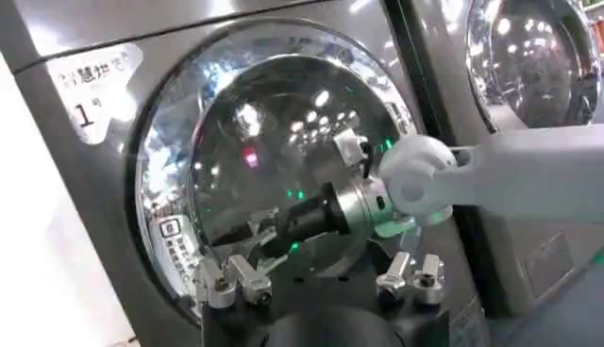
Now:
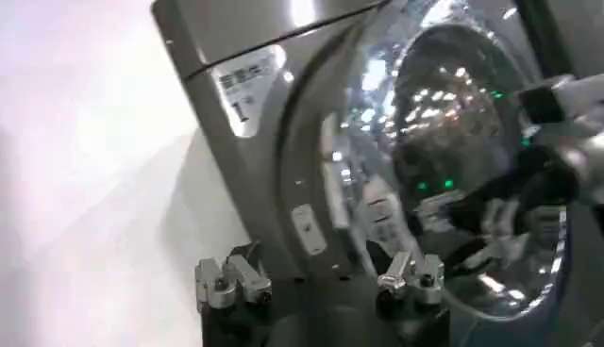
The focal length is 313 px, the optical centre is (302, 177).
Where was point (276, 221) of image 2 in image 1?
[125, 235]
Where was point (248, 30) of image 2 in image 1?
[99, 25]
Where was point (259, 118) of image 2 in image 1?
[108, 123]
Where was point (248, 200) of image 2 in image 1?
[93, 212]
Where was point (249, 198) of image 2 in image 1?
[94, 210]
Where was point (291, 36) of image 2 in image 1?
[152, 37]
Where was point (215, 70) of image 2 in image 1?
[54, 65]
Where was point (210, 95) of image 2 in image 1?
[47, 93]
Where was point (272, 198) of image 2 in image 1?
[121, 211]
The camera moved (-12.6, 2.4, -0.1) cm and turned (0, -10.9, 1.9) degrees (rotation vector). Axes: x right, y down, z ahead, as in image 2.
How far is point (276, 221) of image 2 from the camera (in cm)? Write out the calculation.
Same point in image 1: (125, 235)
Lens distortion: small
Corrected for the turn = (125, 235) rotated by (0, 10.9, -1.9) degrees = (199, 235)
Shift in x = 199 - 276 = -77 px
Pixels from centre = 199 - 302 = -103 px
Depth = (focal length · move right - pixels from centre · move ahead) / shift = (313 · (-12.6) - (-103) · (-0.1)) / (-77) = (-3943.8 - 10.3) / (-77) = -3954.1 / (-77) = 51.4 cm
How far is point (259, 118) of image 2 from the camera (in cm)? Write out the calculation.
Same point in image 1: (108, 123)
Lens distortion: small
Corrected for the turn = (108, 123) rotated by (0, 10.9, -1.9) degrees = (181, 133)
Shift in x = 181 - 259 = -78 px
Pixels from centre = 181 - 302 = -121 px
Depth = (focal length · move right - pixels from centre · move ahead) / shift = (313 · (-12.6) - (-121) · (-0.1)) / (-78) = (-3943.8 - 12.1) / (-78) = -3955.9 / (-78) = 50.7 cm
